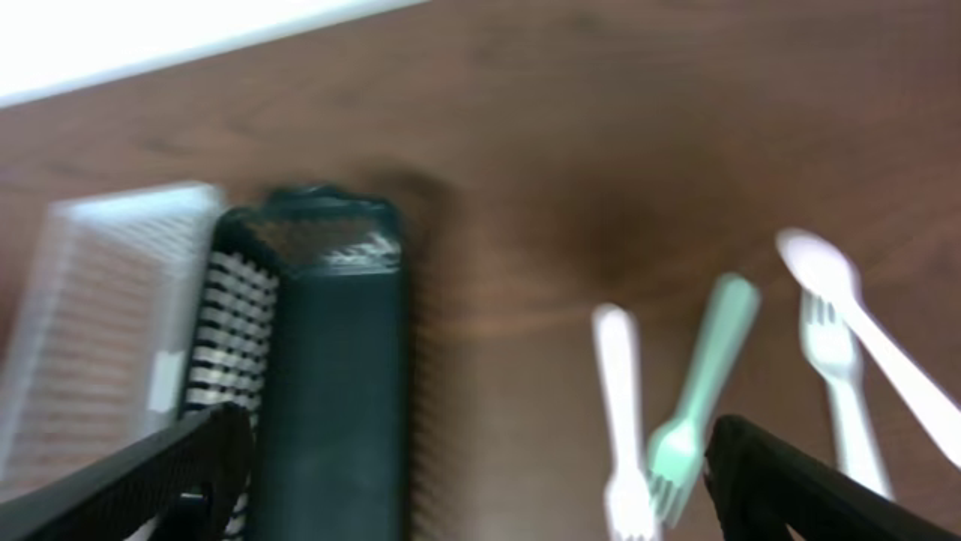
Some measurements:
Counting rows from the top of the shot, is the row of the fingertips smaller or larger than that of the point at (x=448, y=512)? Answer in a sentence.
The row number is smaller for the fingertips.
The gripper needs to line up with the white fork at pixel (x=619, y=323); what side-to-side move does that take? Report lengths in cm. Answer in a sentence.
Laterally, the white fork at pixel (x=619, y=323) lies away from the gripper tips by 9.5 centimeters right.
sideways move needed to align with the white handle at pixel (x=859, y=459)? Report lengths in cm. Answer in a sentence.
The sideways correction needed to align the end effector with the white handle at pixel (x=859, y=459) is 21.9 centimeters right.
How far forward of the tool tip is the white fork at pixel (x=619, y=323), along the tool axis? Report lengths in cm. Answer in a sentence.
The along-axis distance from the fingertips to the white fork at pixel (x=619, y=323) works out to 21.2 centimeters.
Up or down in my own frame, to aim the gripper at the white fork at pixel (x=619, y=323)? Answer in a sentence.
To aim directly at the white fork at pixel (x=619, y=323), the end effector must shift, in its own frame, down.
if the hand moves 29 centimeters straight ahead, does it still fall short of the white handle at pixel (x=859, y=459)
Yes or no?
No.
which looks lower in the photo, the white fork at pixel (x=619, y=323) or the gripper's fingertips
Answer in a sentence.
The gripper's fingertips are lower in the photo.
